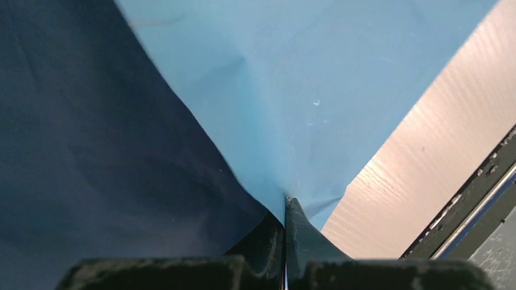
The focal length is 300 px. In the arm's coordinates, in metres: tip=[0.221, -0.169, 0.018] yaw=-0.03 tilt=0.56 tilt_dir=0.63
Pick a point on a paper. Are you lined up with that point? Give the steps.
Paper: pixel (284, 103)
Going straight down, the gripper lands at: (276, 192)
Error right in the image ≈ 0.008 m
Error up in the image ≈ 0.045 m
Image right, in the arm's axes = (cos(yaw), sin(yaw)) = (cos(-0.03), sin(-0.03)) = (1.000, -0.030)
Image up, in the arm's axes = (-sin(yaw), cos(yaw)) = (0.030, 1.000)
Move = error right × image right + error up × image up = 0.008 × (1.000, -0.030) + 0.045 × (0.030, 1.000) = (0.009, 0.045) m
Target = tip + move = (0.221, -0.169) + (0.009, 0.045) = (0.230, -0.124) m
Length of the move = √(0.009² + 0.045²) = 0.046 m
Lined up (within 0.02 m)? 0.046 ≥ 0.02, so no
